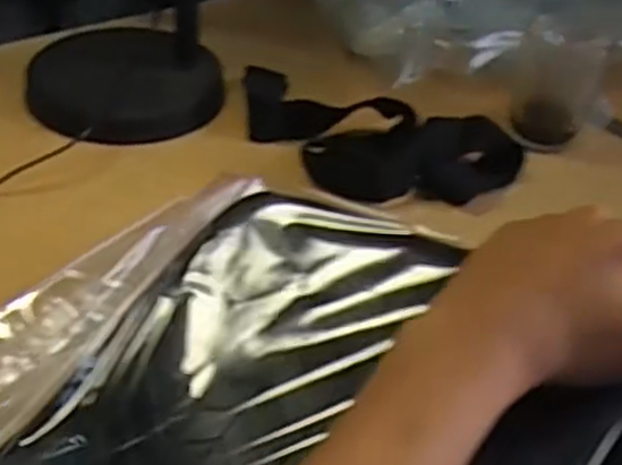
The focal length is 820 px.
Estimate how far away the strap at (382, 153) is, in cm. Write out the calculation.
Opposite edges: (247, 119), (516, 177)
Real size ≈ 21.1 cm
Size in pixels = √((516 − 247)² + (177 − 119)²) = 275 px
Distance = focal length × real size ÷ size in pixels = 820 × 21.1 ÷ 275 = 62.9 cm
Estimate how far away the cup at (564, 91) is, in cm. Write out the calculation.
Opposite edges: (564, 40), (545, 150)
Real size ≈ 9.1 cm
Size in pixels = √((564 − 545)² + (150 − 40)²) = 112 px
Distance = focal length × real size ÷ size in pixels = 820 × 9.1 ÷ 112 = 66.6 cm
